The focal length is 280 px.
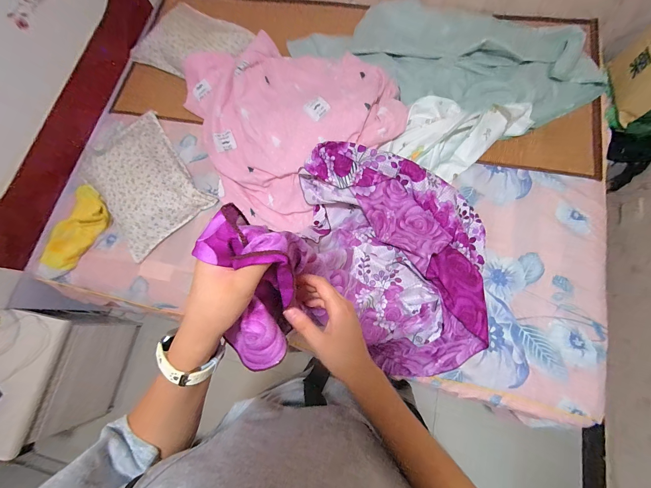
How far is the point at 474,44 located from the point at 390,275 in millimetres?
1010

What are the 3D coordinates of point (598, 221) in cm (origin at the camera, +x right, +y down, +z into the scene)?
(89.1, -7.5, 91.1)

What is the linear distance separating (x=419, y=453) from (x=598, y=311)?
899 mm

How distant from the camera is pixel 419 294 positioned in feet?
2.536

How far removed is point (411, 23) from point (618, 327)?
4.844 ft

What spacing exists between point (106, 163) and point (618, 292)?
2.026m

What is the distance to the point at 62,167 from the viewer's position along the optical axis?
1065 mm

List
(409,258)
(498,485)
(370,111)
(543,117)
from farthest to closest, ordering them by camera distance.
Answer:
(498,485) > (543,117) > (370,111) > (409,258)

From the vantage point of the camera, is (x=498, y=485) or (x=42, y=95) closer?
(x=42, y=95)

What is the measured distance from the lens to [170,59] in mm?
1141

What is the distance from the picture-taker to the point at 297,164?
0.930 m

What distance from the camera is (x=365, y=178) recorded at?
91.7 cm

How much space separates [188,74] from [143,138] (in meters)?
0.311

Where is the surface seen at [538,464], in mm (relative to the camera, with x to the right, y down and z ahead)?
(910, 941, 1190)

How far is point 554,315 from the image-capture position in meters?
0.841

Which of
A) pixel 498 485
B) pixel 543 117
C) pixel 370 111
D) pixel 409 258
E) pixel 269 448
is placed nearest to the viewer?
pixel 269 448

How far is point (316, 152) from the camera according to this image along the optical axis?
891 millimetres

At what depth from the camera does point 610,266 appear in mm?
1167

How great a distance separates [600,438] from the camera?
1.065 meters

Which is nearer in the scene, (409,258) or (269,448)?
(269,448)

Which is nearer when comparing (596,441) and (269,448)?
(269,448)

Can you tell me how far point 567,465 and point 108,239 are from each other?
1.984 m

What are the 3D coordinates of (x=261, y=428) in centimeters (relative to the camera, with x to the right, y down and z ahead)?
(-6.0, 17.3, 26.1)
